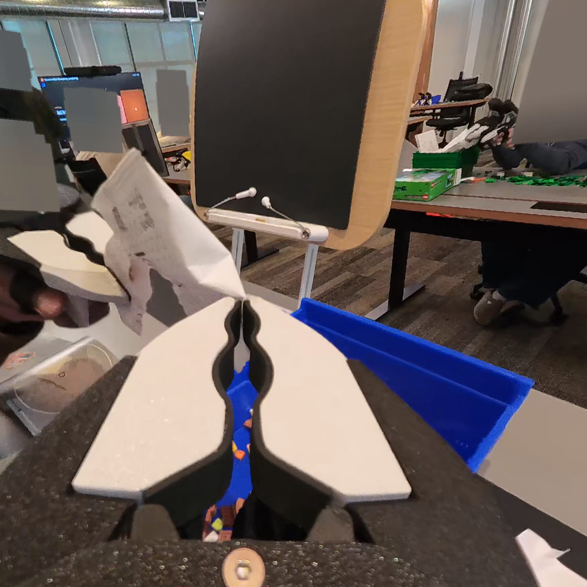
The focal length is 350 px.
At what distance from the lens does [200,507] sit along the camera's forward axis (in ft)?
0.23

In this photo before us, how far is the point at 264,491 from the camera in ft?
0.24

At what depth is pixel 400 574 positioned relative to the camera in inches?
1.95

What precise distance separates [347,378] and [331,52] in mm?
390

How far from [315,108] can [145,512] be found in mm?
419

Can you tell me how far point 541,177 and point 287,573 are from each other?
2.04 metres

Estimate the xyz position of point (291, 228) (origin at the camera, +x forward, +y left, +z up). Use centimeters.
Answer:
(42.0, 0.8, 7.2)

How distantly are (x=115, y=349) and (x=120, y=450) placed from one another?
0.50m

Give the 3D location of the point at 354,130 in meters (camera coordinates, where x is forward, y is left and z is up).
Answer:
(0.377, -0.054, 0.158)

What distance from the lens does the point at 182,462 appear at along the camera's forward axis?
0.06m

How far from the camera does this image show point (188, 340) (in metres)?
0.10

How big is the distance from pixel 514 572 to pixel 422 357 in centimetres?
27.4

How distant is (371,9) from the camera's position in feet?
1.16

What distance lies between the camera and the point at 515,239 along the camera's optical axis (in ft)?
4.74

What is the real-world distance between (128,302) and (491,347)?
1.96 m

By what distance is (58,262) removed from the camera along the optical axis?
20.3 cm

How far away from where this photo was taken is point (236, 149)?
1.594ft

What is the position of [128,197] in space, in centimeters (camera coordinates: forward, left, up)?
(14.3, 7.0, 4.0)
